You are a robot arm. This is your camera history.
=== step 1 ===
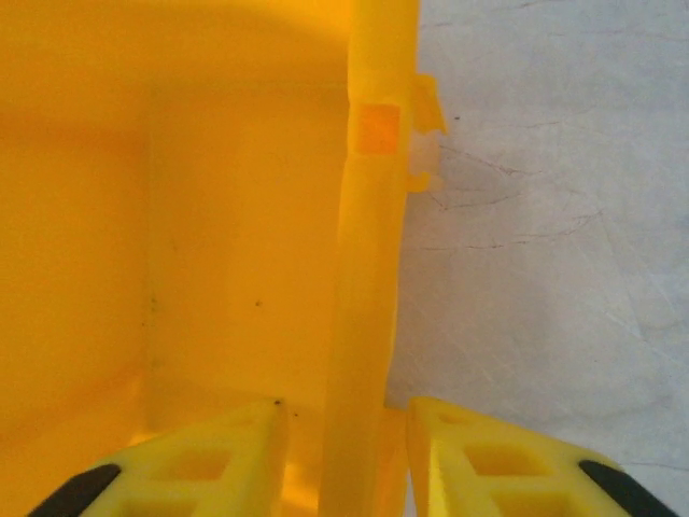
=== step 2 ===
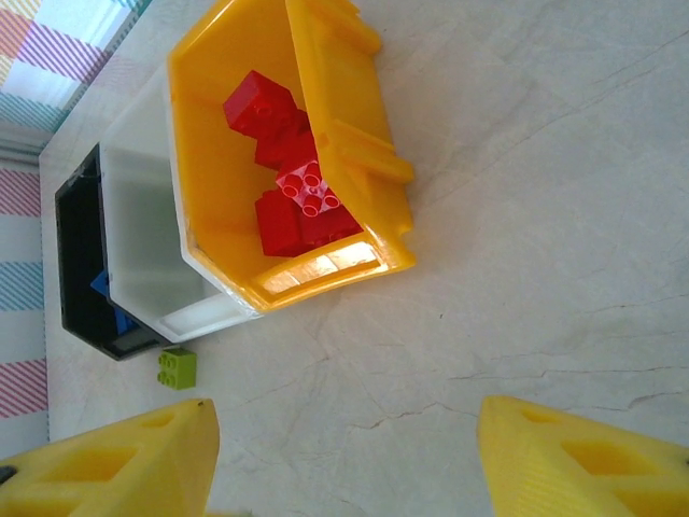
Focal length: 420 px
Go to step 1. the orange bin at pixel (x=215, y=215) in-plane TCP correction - 4.8 cm to the left; 1.8 cm up
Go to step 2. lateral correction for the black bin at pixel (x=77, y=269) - 26.6 cm to the left
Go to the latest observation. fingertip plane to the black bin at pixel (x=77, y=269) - 30.4 cm
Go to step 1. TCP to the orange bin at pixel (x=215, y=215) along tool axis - 8.2 cm
